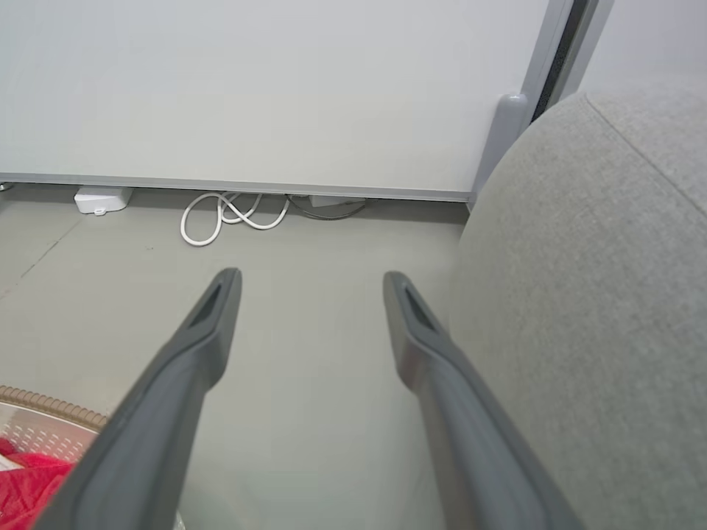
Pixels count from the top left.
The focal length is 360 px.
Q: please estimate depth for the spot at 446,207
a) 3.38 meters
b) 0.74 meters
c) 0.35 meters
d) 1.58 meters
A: b) 0.74 meters
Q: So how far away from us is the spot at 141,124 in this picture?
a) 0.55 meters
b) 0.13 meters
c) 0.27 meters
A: a) 0.55 meters
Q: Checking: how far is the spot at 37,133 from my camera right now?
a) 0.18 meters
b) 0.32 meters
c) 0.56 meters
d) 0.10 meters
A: c) 0.56 meters
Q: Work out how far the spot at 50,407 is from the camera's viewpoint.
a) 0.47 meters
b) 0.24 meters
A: b) 0.24 meters
